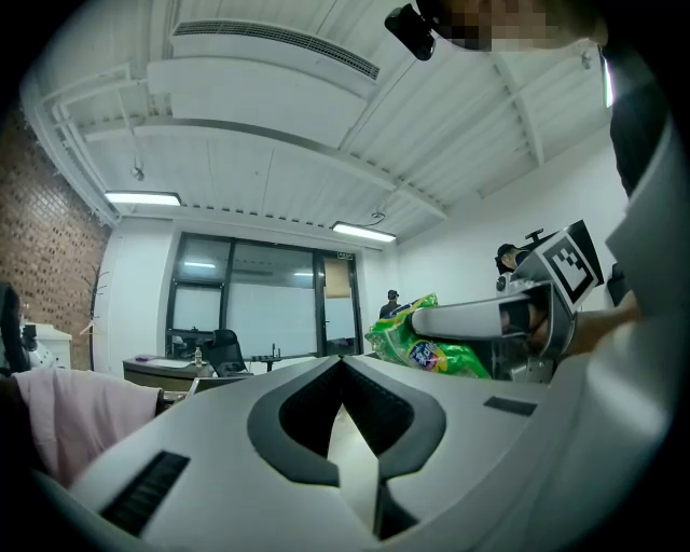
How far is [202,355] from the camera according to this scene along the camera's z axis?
45.77 inches

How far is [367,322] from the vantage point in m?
3.360

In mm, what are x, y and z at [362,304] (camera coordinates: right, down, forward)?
(420, 668, 3527)

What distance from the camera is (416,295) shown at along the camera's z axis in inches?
125.69

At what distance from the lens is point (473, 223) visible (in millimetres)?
2234

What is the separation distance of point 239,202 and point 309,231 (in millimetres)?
1329

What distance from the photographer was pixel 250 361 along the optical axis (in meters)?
2.229

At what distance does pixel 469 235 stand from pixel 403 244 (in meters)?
1.497

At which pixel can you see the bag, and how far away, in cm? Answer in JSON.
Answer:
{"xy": [426, 346], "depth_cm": 12.3}

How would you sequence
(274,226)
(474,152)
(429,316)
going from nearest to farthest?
(429,316) < (474,152) < (274,226)

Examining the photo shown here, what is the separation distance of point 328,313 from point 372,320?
951 mm

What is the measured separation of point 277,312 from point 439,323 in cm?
296.9

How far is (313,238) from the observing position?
3.132m

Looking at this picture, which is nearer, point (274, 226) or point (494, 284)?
point (494, 284)

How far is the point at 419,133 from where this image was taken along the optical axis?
1.378 metres

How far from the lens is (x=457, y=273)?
2.477 metres

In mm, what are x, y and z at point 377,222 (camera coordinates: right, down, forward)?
(682, -1038, 3125)

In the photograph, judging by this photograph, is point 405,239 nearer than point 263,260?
No
